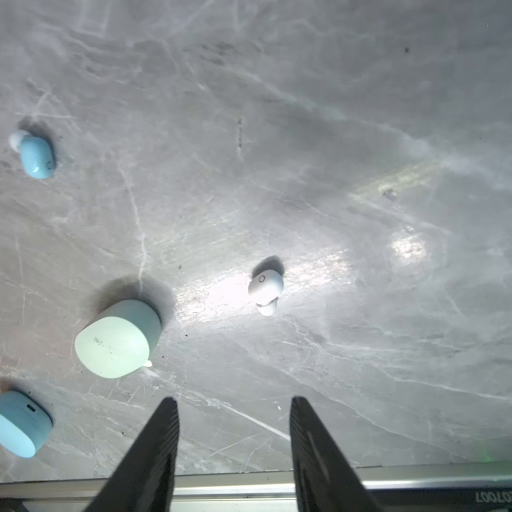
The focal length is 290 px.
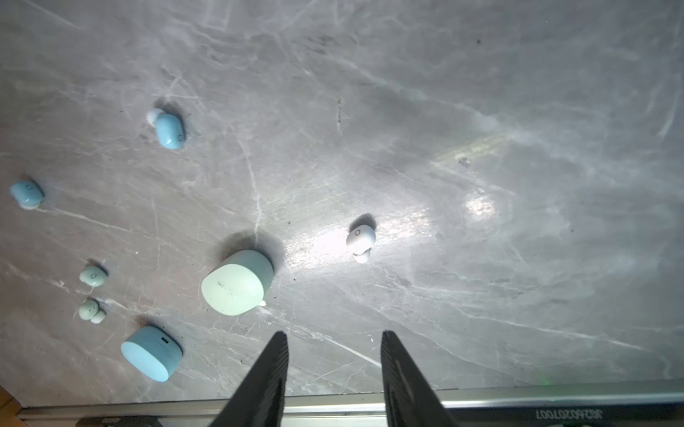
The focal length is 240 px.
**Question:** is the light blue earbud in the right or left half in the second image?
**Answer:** Left

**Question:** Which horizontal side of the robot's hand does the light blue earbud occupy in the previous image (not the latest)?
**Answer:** Left

